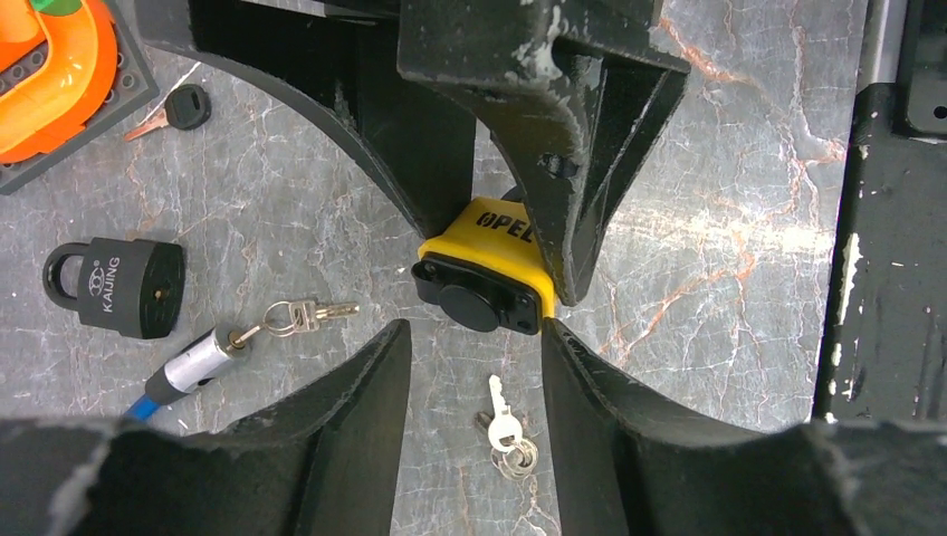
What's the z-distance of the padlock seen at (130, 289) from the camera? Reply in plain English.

268 millimeters, roughly.

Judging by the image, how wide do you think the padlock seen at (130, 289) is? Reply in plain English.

Probably around 51 millimeters.

